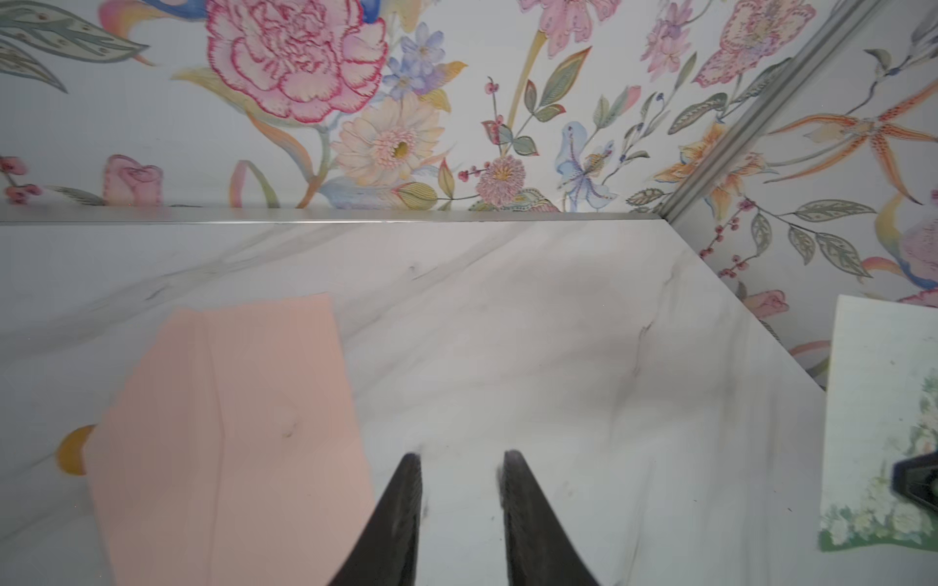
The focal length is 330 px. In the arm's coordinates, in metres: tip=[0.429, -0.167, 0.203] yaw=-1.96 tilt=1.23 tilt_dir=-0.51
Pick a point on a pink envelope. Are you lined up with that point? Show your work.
Pink envelope: pixel (229, 431)
Where the gripper would land, going straight down: (378, 551)
Offset right in the image ≈ -0.120 m
Offset up in the image ≈ 0.064 m
Image right, in the arm's axes = (cos(yaw), sin(yaw)) = (cos(-1.96), sin(-1.96)) = (-0.379, -0.925)
Image up, in the arm's axes = (-sin(yaw), cos(yaw)) = (0.925, -0.379)
Move = offset right × image right + offset up × image up = -0.120 × (-0.379, -0.925) + 0.064 × (0.925, -0.379) = (0.105, 0.087) m
New position = tip + move = (0.429, -0.167) + (0.105, 0.087) = (0.534, -0.080) m
Length of the move = √(0.105² + 0.087²) = 0.136 m
Lined up (within 0.02 m)? 0.136 ≥ 0.02, so no
